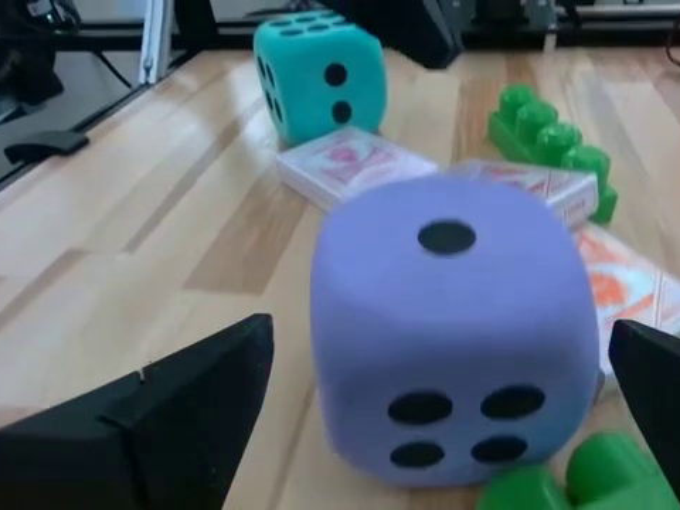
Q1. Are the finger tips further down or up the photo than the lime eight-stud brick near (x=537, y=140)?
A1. down

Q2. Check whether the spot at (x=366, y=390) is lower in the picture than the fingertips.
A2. yes

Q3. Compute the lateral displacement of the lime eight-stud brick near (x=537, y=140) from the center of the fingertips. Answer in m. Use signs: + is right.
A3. 0.074

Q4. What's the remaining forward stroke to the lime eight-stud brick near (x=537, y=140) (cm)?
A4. 19.9

